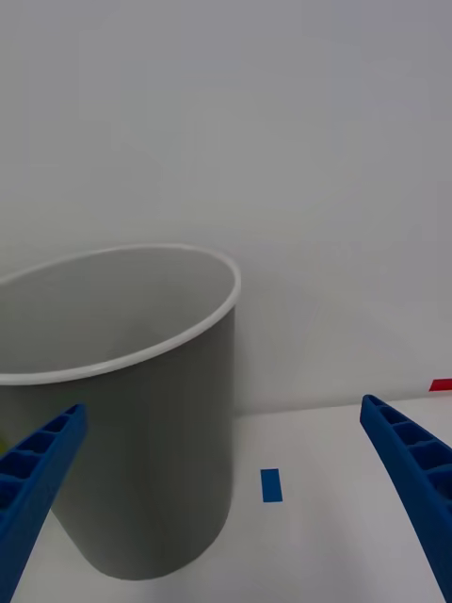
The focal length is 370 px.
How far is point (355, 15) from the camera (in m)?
0.287
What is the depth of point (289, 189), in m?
0.346
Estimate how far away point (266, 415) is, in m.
0.457
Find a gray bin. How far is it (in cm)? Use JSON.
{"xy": [122, 425], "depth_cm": 20.9}
